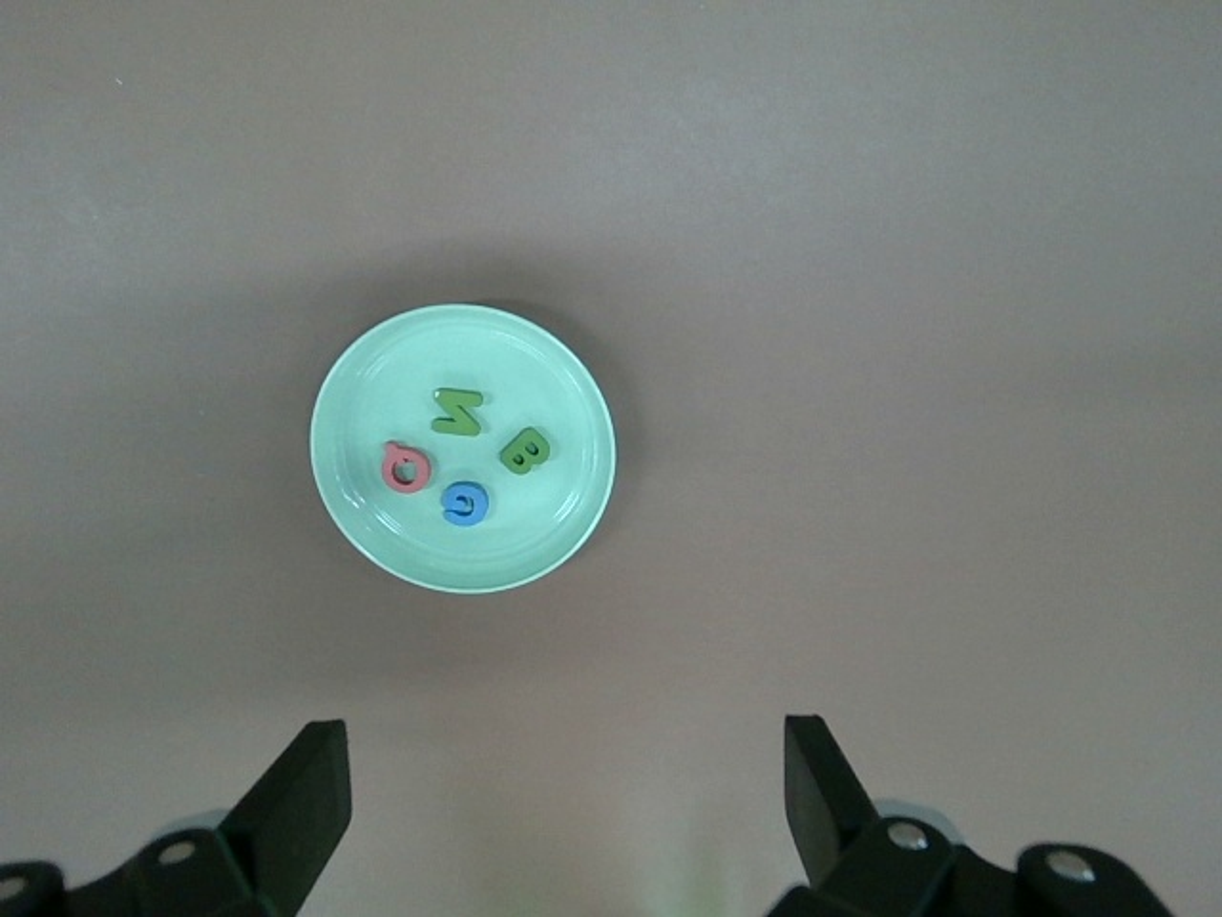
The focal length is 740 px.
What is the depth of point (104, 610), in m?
0.54
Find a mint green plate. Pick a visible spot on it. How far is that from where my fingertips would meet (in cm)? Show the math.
Where the fingertips would meet: at (566, 730), depth ≈ 16.4 cm
Mint green plate: at (548, 497), depth ≈ 51.7 cm
Ahead = object depth − fingertip depth = 51.7 − 16.4 = 35.3 cm
Right of the fingertips ≈ -3.5 cm
Down from the fingertips ≈ -3.5 cm
Distance = √(ahead² + right² + down²) = √(35.3² + (-3.5)² + (-3.5)²) = 35.6 cm
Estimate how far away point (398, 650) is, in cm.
55.5
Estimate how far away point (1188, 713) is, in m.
0.60
